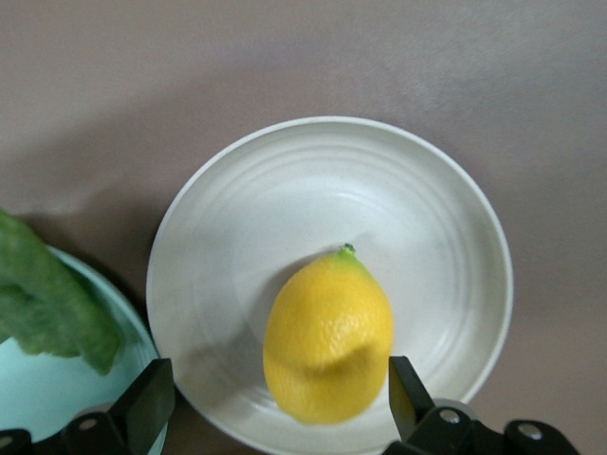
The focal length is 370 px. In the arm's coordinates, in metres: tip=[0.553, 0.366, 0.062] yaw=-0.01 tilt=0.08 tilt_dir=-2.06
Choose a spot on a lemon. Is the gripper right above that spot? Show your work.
Lemon: pixel (329, 332)
Spot straight below the gripper: (281, 361)
Error right in the image ~ 0.022 m
Error up in the image ~ 0.015 m
Image right, in the arm's axes = (cos(yaw), sin(yaw)) = (cos(-0.01), sin(-0.01)) = (1.000, -0.010)
Image up, in the arm's axes = (-sin(yaw), cos(yaw)) = (0.010, 1.000)
Move = error right * image right + error up * image up = 0.022 * (1.000, -0.010) + 0.015 * (0.010, 1.000) = (0.022, 0.015) m
Target = tip + move = (0.553, 0.366) + (0.022, 0.015) = (0.575, 0.381) m
Distance to move = sqrt(0.022**2 + 0.015**2) = 0.027 m
Lined up (within 0.02 m)? 0.027 >= 0.02, so no
